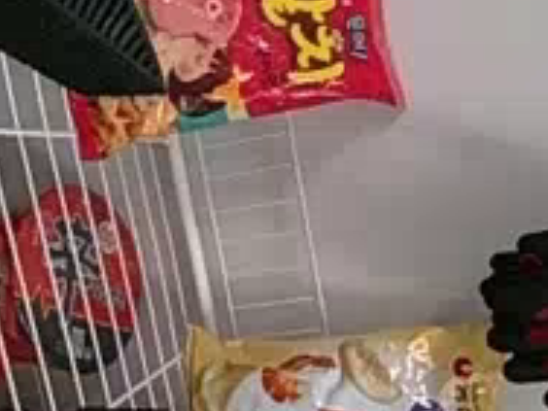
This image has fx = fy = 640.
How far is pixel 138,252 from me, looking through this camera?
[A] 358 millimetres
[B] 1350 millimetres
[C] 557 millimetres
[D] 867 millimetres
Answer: [C]
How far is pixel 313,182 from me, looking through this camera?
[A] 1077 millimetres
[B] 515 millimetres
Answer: [B]
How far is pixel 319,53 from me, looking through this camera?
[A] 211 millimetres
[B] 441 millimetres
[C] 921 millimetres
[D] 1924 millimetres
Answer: [B]
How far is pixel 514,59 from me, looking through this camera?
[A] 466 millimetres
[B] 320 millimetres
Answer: [A]
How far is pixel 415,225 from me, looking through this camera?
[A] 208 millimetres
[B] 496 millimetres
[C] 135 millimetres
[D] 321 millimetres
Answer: [B]
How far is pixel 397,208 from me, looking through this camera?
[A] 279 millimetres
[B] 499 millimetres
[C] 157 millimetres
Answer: [B]
